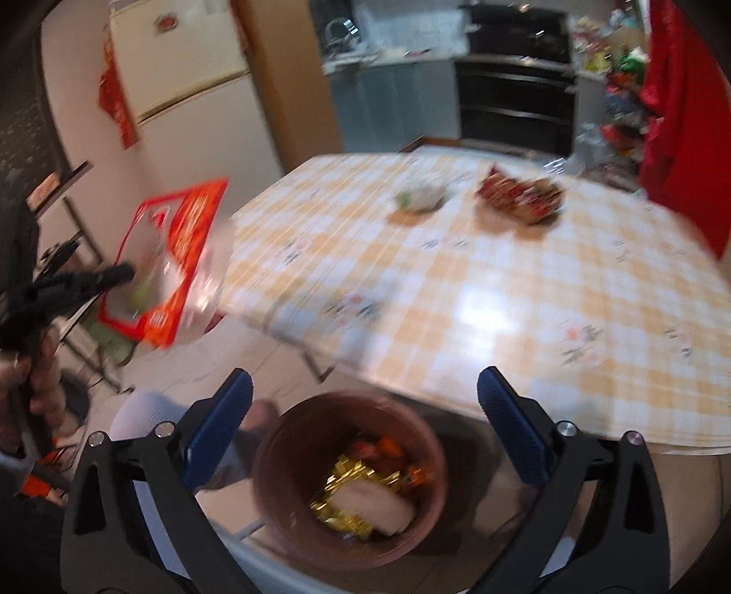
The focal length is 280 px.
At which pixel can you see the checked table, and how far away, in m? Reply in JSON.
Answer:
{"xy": [503, 297], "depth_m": 0.311}

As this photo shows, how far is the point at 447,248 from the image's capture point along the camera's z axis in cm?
39.1

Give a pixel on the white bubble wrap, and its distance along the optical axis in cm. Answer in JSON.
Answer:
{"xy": [374, 504], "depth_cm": 33.6}

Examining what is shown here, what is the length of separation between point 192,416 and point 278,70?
3.983 ft

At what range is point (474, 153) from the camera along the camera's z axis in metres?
1.860

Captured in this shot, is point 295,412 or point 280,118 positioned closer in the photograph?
point 295,412

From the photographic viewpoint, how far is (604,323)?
0.248m

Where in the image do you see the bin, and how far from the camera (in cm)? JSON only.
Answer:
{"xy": [274, 457], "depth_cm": 34.7}

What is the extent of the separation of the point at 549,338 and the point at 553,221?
0.248 metres

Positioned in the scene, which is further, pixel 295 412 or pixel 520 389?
pixel 295 412

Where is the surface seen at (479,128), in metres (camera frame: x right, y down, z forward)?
(0.861, -1.251, 1.752)

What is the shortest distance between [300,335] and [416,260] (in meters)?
0.186

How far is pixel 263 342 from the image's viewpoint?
0.980 m

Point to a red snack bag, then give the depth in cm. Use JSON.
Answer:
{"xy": [518, 196], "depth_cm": 37.4}

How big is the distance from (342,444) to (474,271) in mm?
392

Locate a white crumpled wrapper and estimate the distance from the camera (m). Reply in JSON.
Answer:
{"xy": [423, 196], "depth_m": 0.438}

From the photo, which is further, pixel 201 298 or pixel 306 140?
pixel 306 140

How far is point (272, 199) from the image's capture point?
0.644 metres

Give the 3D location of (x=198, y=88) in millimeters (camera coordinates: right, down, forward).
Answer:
(-583, -709, 649)

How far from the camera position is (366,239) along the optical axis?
443 millimetres

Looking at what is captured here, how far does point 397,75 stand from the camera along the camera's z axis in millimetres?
1510

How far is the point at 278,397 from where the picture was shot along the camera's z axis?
81.3 centimetres
